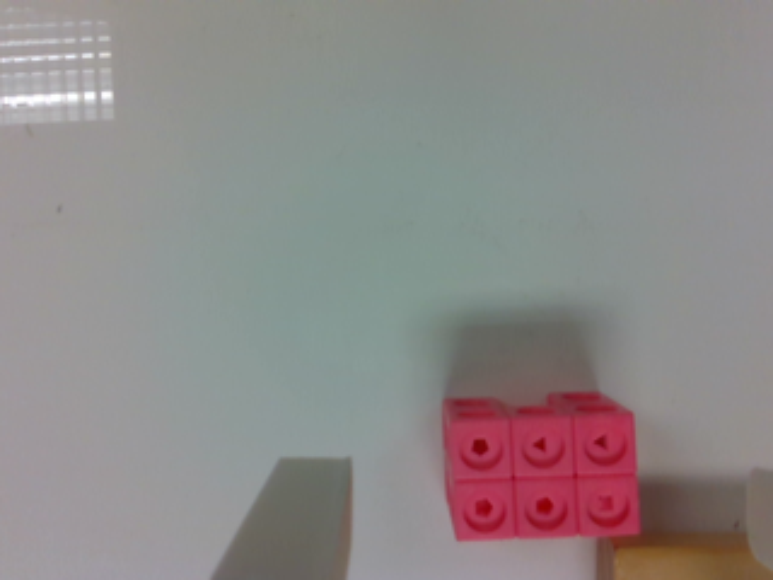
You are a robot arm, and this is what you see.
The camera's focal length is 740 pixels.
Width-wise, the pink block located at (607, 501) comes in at 1.9 centimetres.
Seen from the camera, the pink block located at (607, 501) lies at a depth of 23.8 centimetres.
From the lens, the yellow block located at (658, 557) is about 25.5 centimetres away.
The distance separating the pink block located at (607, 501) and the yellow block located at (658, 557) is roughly 3.6 centimetres.
